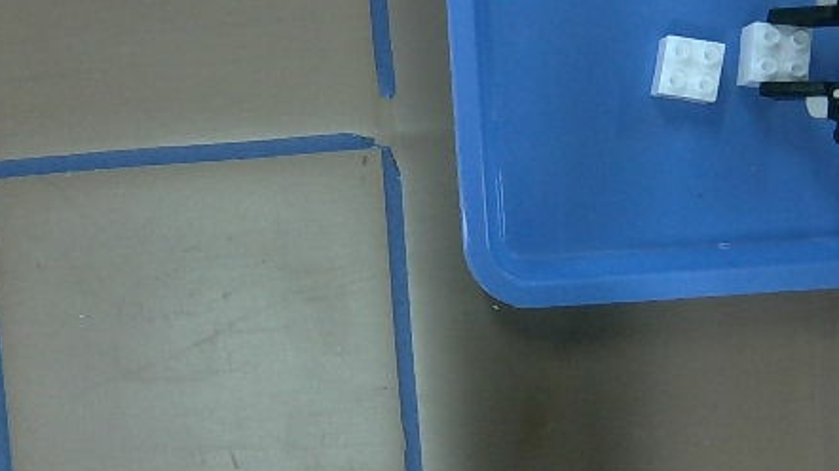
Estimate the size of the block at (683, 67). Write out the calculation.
Physical size ≈ 3.6 cm
Opposite edges: (656, 64), (720, 73)
Apparent size = √((720 - 656)² + (73 - 64)²) = 65 px
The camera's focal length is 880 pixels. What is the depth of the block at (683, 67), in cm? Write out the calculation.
Depth = focal length · physical size / apparent size = 880 · 3.6 / 65 = 48.7 cm
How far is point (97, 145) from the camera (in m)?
0.508
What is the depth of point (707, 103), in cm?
50.0
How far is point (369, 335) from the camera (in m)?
0.512
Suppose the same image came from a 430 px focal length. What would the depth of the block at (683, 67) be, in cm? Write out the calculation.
Depth = focal length · physical size / apparent size = 430 · 3.6 / 65 = 23.8 cm
